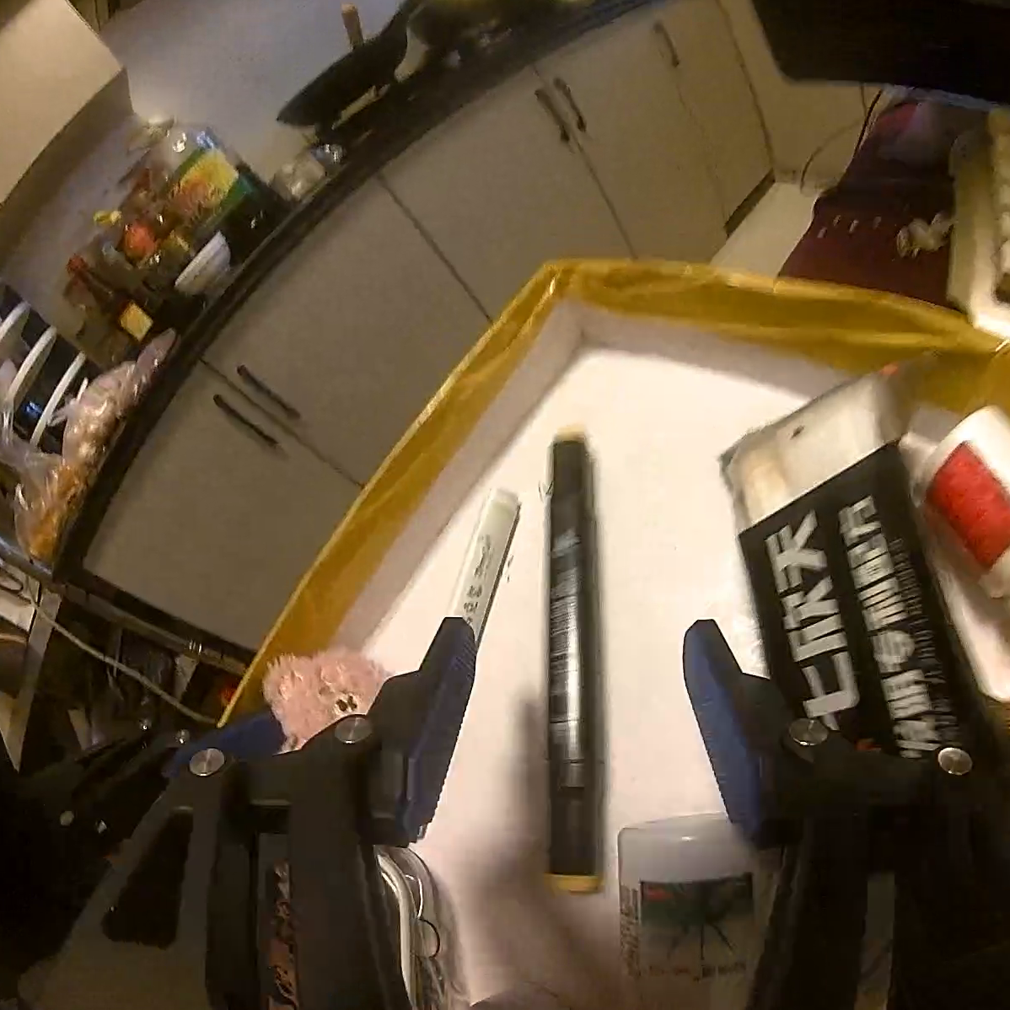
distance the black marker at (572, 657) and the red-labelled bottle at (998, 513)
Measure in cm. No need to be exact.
12cm
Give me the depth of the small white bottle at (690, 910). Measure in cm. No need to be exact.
8cm
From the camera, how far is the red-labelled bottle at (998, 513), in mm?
88mm
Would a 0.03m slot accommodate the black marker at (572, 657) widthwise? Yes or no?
yes
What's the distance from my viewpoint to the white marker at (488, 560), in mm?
182mm
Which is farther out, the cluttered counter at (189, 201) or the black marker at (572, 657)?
the cluttered counter
